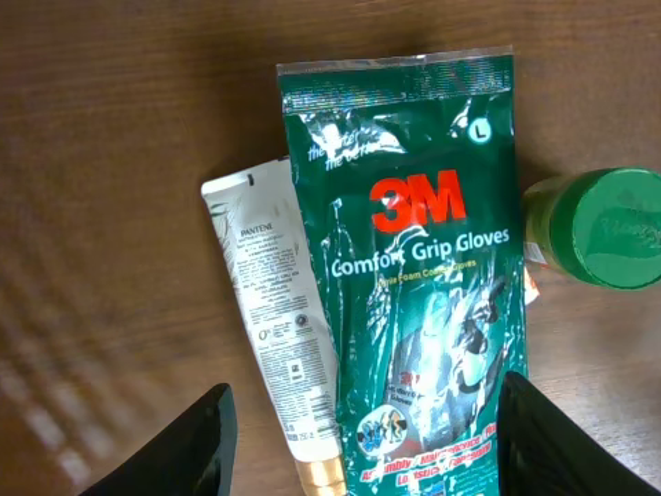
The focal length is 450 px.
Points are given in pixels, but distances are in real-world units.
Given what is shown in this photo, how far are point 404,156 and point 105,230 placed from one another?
0.685ft

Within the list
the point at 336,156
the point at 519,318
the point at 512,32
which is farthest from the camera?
the point at 512,32

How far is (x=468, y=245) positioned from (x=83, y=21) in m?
0.291

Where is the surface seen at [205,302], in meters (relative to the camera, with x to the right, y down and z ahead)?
(-0.086, 0.038, 0.316)

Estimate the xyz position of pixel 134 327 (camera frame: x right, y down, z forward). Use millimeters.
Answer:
(-136, 55, 318)

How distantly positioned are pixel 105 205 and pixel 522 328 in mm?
291

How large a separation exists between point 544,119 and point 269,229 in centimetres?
20.7

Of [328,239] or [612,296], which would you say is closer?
[328,239]

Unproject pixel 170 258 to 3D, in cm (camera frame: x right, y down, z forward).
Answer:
(-11.0, 0.7, 31.4)

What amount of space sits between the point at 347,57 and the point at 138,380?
268 millimetres

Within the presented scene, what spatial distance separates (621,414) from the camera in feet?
1.052

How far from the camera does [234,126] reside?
308 millimetres

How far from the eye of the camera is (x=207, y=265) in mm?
314

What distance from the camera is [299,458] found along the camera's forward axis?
0.913 ft

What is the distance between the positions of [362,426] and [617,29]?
32.1cm

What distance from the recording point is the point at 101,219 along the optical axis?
0.313 m

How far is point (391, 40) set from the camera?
0.304 meters

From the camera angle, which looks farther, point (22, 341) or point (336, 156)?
point (22, 341)

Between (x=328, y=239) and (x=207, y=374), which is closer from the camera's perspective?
(x=328, y=239)

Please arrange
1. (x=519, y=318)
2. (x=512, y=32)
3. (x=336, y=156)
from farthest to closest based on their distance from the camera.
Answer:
(x=512, y=32) → (x=519, y=318) → (x=336, y=156)

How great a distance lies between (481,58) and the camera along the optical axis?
252 millimetres

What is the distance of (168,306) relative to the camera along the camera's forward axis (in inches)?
12.46

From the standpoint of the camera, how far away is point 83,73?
307mm
